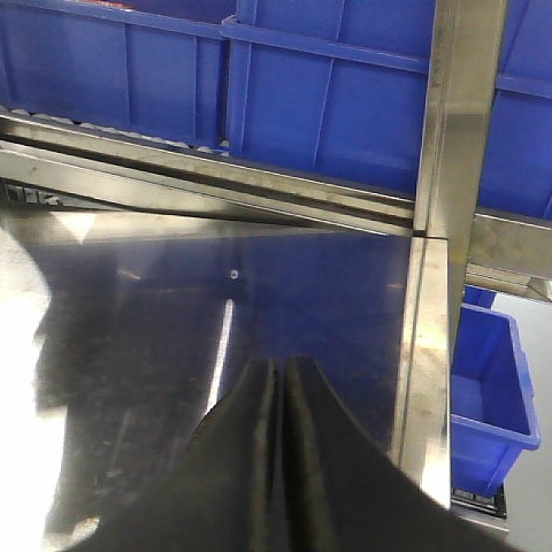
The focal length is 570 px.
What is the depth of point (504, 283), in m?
0.732
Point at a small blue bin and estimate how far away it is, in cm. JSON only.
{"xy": [143, 71], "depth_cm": 77.6}
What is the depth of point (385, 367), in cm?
46.3
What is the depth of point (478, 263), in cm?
70.3
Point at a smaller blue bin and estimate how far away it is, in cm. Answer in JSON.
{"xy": [492, 407], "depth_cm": 123.1}
